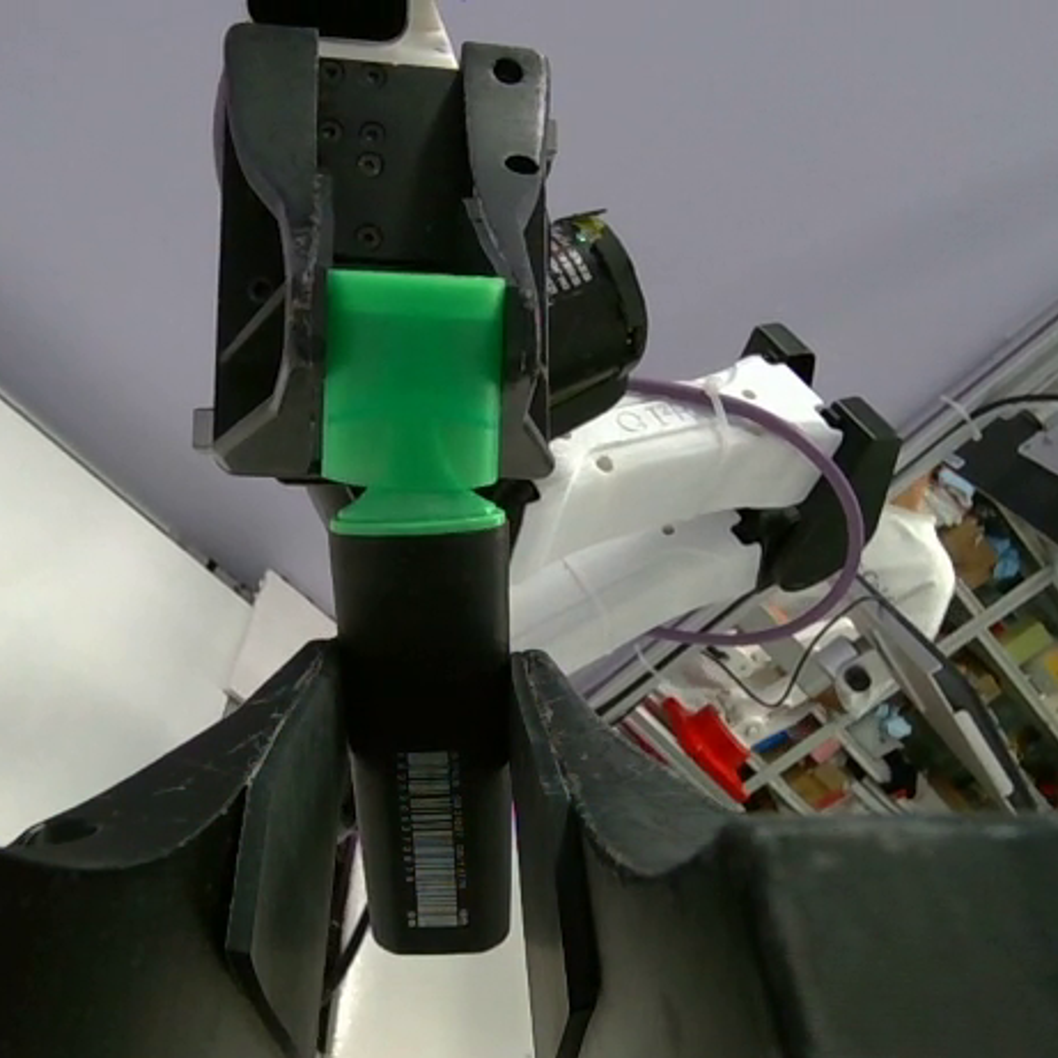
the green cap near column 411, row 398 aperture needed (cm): 2.5
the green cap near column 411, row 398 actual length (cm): 3.6
